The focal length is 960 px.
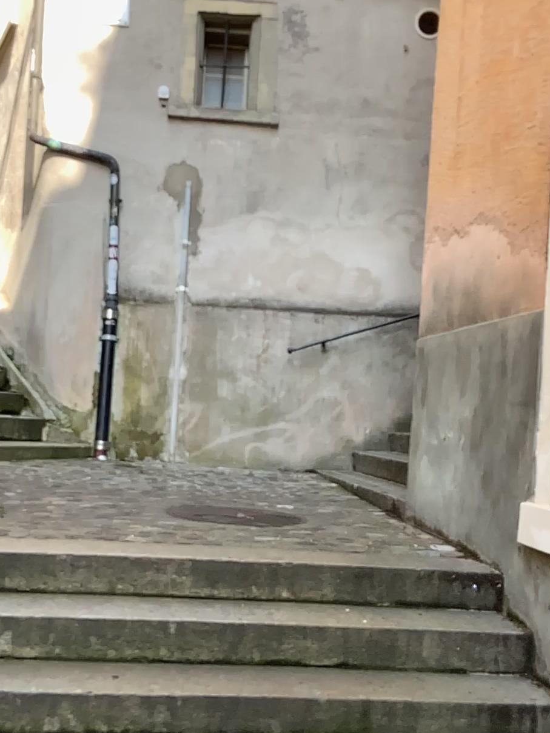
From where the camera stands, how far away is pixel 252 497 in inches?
187

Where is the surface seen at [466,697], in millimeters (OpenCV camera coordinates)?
(624, 1079, 3122)

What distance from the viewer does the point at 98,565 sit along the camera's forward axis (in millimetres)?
3661

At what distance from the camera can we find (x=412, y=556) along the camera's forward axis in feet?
12.9

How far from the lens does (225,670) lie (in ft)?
10.5

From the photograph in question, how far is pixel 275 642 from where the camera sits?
333cm

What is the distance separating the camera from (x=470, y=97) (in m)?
4.58

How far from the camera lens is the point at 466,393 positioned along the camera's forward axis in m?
4.29

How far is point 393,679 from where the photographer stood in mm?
3207

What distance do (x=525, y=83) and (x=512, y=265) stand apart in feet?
2.38

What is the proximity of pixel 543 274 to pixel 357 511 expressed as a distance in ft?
5.15

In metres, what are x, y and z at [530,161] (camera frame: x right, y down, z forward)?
(0.99, -0.80, 3.78)

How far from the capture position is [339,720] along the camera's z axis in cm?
306

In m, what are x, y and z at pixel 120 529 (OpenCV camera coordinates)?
(-0.65, 0.69, 4.02)
